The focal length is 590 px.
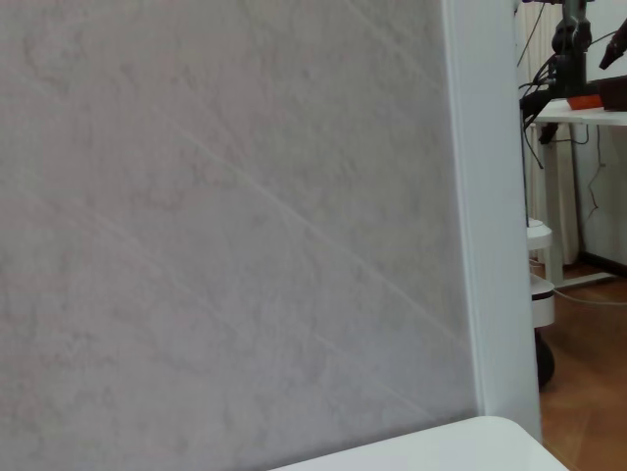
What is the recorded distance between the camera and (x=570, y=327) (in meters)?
2.22

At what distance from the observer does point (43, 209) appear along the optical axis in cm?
44.9

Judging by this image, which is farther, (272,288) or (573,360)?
(573,360)

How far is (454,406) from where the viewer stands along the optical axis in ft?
1.84

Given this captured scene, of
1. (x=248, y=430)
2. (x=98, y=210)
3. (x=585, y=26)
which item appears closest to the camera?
(x=98, y=210)

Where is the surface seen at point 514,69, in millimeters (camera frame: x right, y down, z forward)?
(163, -141, 502)

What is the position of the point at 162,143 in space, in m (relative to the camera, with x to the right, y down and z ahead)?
(-0.121, -0.072, 0.458)

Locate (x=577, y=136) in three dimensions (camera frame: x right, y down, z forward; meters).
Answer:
(1.113, -0.432, 2.589)

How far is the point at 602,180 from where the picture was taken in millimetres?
2500

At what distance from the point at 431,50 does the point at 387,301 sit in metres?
0.21

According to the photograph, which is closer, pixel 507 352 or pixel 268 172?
pixel 268 172

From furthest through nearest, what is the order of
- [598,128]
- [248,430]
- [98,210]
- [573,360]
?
[598,128]
[573,360]
[248,430]
[98,210]

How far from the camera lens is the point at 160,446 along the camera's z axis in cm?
50.1

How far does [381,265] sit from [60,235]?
259 mm

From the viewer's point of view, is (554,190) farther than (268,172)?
Yes

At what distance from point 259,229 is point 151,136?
0.11m

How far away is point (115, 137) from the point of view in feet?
1.48

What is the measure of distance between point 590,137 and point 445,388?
2292mm

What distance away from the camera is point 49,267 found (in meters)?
0.46

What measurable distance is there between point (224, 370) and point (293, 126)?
21.1 cm

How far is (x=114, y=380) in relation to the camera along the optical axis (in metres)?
0.48

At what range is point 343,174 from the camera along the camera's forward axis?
491 millimetres

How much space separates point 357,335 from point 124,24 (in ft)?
1.02
